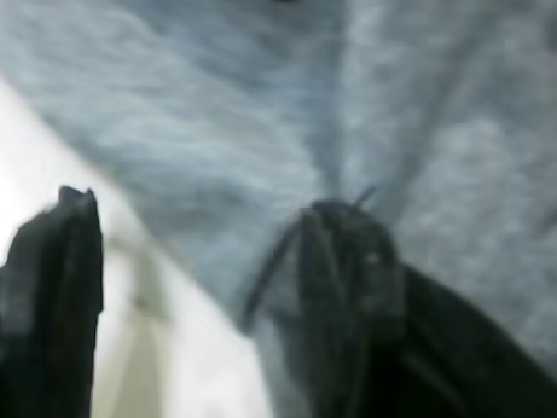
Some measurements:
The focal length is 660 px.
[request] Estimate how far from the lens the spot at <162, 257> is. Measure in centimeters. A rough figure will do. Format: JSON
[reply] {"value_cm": 14}
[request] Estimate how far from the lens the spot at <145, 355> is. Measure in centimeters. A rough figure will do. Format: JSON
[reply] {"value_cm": 14}
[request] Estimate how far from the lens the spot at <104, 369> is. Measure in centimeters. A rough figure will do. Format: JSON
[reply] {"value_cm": 14}
